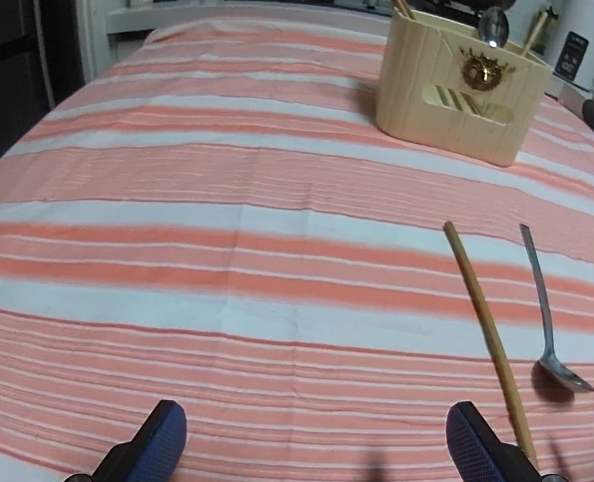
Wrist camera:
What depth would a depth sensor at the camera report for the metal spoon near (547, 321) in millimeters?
212 mm
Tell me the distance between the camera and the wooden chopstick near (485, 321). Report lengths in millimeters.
205 mm
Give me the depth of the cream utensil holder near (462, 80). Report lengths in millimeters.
318 mm
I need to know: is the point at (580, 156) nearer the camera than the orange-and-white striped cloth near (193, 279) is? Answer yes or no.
no
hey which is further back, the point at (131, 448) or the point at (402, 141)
the point at (402, 141)
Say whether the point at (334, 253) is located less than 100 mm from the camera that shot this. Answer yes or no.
no
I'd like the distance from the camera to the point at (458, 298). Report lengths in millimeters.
220 mm
